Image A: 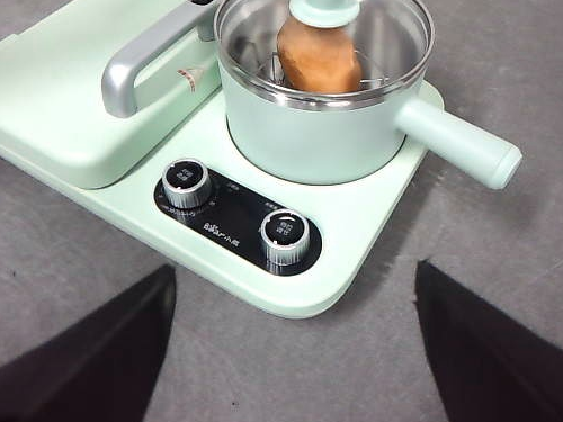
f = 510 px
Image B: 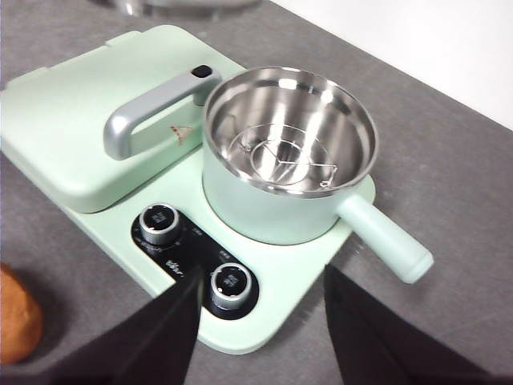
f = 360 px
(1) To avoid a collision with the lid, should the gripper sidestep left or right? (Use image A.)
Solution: Left.
